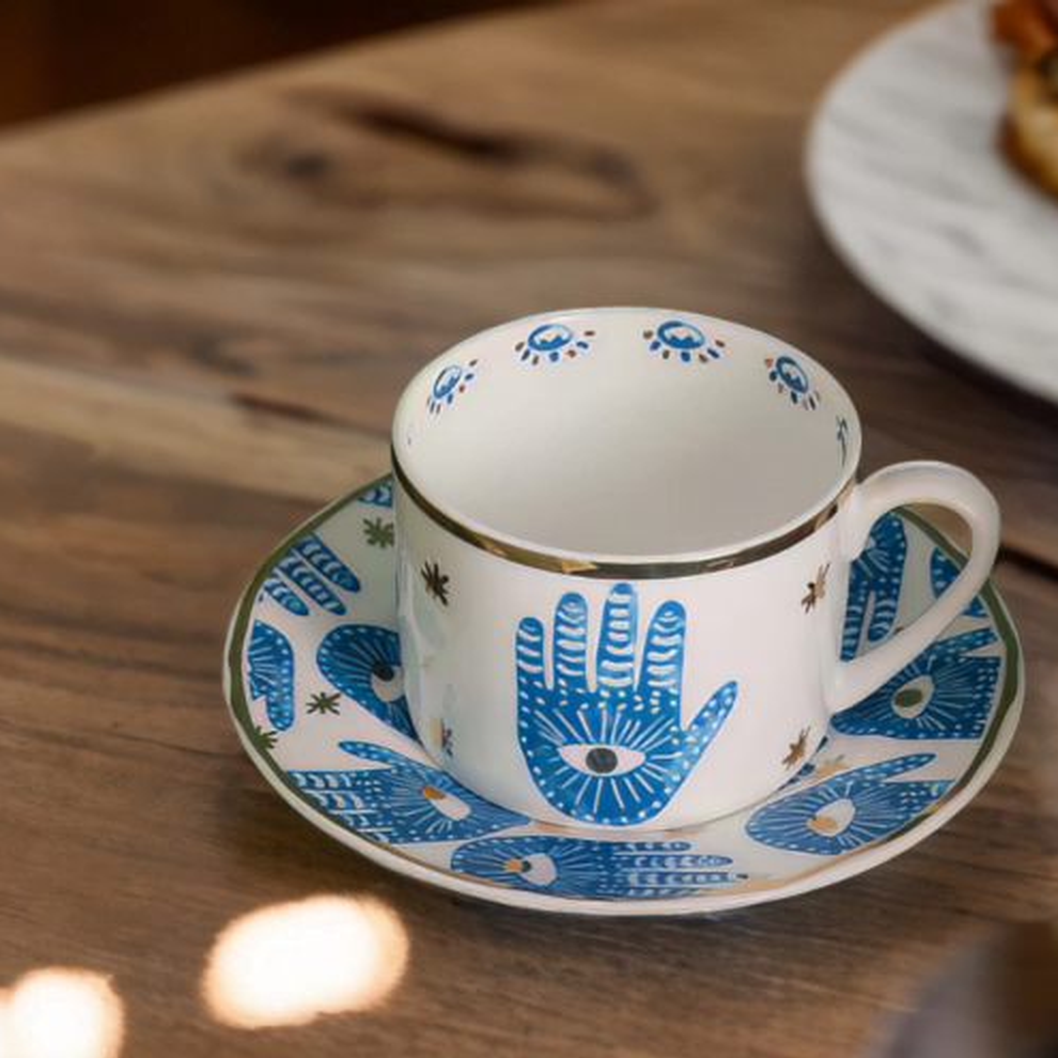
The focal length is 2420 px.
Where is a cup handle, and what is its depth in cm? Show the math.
Pixel: (954, 595)
Edge pixels: (841, 710), (950, 467)
Apparent span = sqrt((950 - 841)^2 + (710 - 467)^2) = 266 px
Real span: about 4.9 cm
Distance from the camera = focal length * real span / apparent span = 2420 * 4.9 / 266 = 44.6 cm
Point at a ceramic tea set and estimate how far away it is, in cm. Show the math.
Pixel: (629, 629)
Edge pixels: (231, 635), (1007, 623)
Apparent span = sqrt((1007 - 231)^2 + (635 - 623)^2) = 776 px
Real span: about 14.3 cm
Distance from the camera = focal length * real span / apparent span = 2420 * 14.3 / 776 = 44.6 cm
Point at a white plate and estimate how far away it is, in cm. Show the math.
Pixel: (533, 864)
Edge pixels: (231, 710), (994, 761)
Apparent span = sqrt((994 - 231)^2 + (761 - 710)^2) = 765 px
Real span: about 14.2 cm
Distance from the camera = focal length * real span / apparent span = 2420 * 14.2 / 765 = 44.9 cm
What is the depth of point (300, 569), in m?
0.495
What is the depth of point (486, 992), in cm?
42.2
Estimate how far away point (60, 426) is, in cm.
57.3
